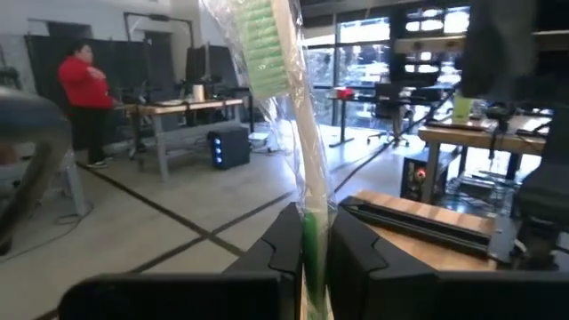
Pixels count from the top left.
Distance between pixel (x=251, y=174) and the wrapped green toothbrush at (x=283, y=99) please
Answer in meters. Format: JSON
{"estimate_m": 3.484}
Distance between pixel (x=213, y=152) and pixel (x=282, y=50) please
Answer in meters. Format: JSON
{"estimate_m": 3.710}
Distance between pixel (x=302, y=233) and pixel (x=324, y=248) please
Answer in meters. Format: JSON
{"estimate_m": 0.011}
